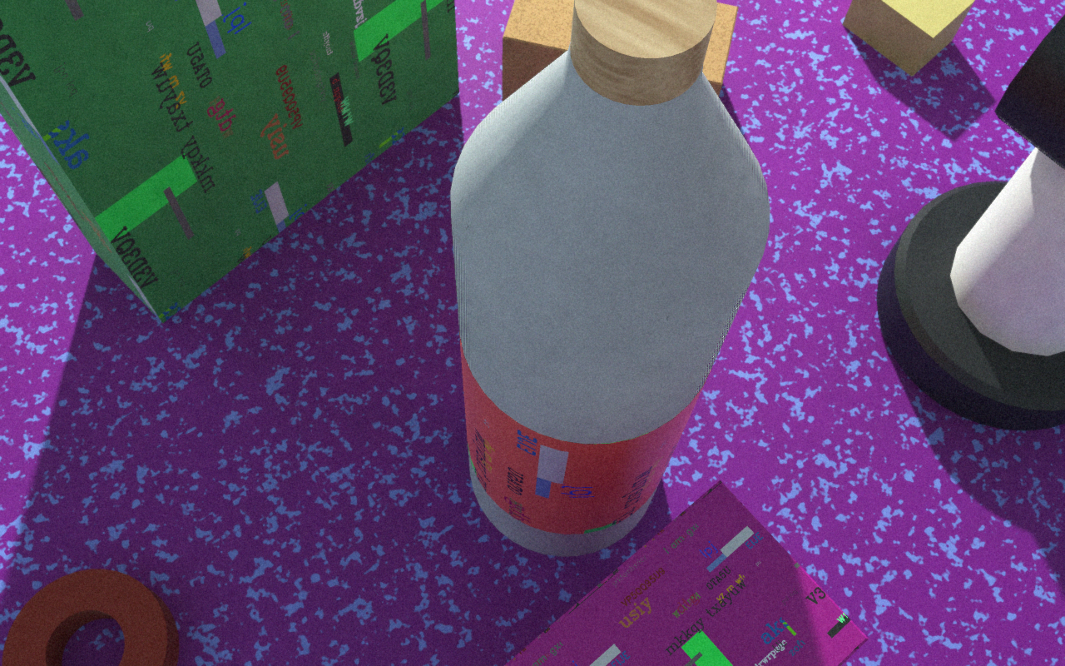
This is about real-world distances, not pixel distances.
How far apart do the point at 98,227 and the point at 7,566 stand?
0.519ft

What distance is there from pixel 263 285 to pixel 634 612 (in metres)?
0.299

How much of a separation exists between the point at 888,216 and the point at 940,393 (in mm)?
105

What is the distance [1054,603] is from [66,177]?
1.501 feet

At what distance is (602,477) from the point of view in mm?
386

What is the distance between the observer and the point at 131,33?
1.282 ft

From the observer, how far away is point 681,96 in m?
0.240

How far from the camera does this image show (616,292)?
272 mm

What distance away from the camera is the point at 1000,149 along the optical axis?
0.593 m

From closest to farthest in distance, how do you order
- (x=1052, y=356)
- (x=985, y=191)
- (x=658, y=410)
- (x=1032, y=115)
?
(x=658, y=410) → (x=1032, y=115) → (x=1052, y=356) → (x=985, y=191)

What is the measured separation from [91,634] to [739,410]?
1.014 ft

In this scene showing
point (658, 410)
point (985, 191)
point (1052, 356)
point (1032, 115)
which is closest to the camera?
point (658, 410)

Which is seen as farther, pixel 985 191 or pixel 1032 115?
pixel 985 191

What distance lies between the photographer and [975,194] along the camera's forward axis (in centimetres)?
53.9

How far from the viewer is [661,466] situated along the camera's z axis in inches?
16.44

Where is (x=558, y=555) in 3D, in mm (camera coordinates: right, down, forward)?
(12, 100, 492)

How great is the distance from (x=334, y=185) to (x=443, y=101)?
7.7 cm

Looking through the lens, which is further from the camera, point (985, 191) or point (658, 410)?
point (985, 191)

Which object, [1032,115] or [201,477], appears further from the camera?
[201,477]

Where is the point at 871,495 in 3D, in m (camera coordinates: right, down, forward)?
(0.158, 0.076, 0.509)

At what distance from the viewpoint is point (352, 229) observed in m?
0.561

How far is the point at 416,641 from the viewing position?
47.6 centimetres

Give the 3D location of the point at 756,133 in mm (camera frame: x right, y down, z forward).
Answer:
(122, -108, 593)
